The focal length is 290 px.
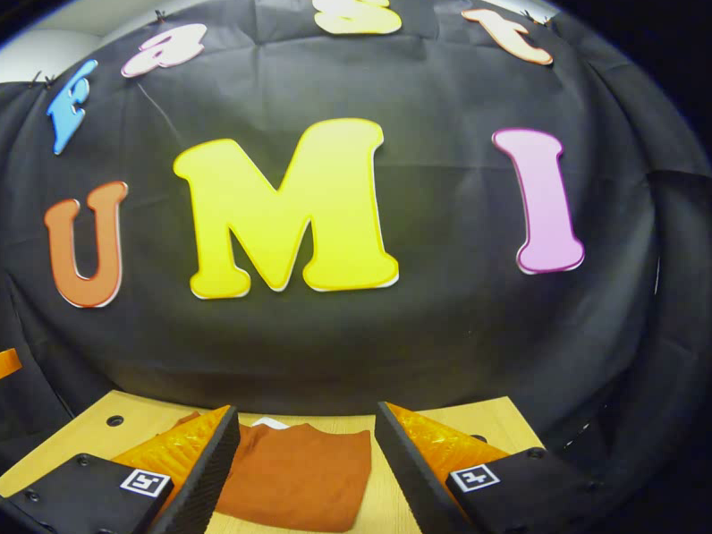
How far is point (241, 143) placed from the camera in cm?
42.8

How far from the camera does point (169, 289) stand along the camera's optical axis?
1.475ft

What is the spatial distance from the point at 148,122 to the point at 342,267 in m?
0.529

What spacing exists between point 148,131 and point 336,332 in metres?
0.597

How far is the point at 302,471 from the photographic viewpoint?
38.8cm

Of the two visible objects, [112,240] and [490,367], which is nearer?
[112,240]

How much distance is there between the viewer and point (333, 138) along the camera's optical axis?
0.434 m

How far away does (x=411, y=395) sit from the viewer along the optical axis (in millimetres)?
557

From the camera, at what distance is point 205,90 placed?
0.404 meters

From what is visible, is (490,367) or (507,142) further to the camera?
(490,367)

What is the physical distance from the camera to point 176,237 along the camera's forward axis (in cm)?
44.4

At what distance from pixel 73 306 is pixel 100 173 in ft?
1.230

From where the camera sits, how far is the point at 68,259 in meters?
0.415

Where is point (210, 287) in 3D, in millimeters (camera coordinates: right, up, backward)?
(-255, -39, -458)

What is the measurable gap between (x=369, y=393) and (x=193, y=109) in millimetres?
745

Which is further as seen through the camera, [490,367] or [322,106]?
[490,367]

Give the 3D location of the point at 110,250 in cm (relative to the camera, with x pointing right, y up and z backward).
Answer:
(-49.9, 5.1, -43.0)

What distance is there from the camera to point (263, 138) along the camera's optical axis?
42.9cm

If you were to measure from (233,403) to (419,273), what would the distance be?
0.529 metres

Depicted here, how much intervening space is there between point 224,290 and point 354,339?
0.253 meters

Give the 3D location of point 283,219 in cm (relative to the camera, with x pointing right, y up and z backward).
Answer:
(-11.7, 8.9, -45.2)
